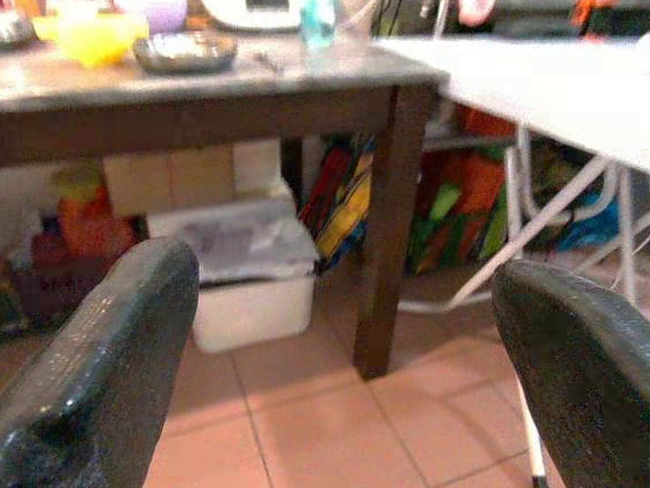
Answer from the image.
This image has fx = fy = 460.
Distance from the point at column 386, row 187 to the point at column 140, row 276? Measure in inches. Somewhere around 30.3 inches.
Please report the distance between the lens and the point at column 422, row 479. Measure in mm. Close to 903 millimetres.
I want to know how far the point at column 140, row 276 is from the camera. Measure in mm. That's 78 millimetres.
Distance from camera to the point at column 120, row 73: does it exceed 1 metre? nope
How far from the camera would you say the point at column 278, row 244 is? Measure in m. The camera is 1.115 metres from the point at column 278, row 244.
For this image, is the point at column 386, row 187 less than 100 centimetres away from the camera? yep
